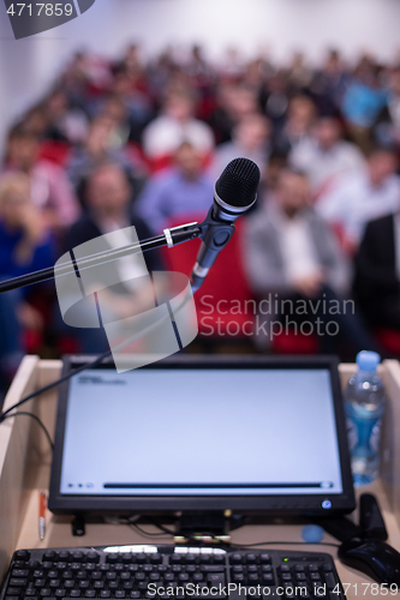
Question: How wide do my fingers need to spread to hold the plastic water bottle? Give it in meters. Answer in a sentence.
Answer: It measures about 0.055 m.

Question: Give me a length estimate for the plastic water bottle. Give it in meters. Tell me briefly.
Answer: 0.210 m, roughly.

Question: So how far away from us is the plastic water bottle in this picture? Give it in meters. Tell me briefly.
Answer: 1.188 m.

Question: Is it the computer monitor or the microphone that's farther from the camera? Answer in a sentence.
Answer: The computer monitor, it's more distant.

